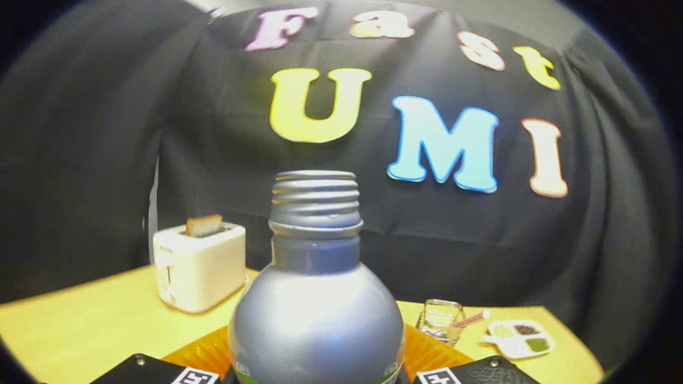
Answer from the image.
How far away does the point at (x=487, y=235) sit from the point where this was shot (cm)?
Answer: 62.4 centimeters
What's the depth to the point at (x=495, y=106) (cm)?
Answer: 65.0 centimeters
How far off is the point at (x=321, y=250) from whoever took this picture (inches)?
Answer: 2.8 inches
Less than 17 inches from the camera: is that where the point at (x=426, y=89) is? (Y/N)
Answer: N
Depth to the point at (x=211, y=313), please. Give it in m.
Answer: 0.389 meters
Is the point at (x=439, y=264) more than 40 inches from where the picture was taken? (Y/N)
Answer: N
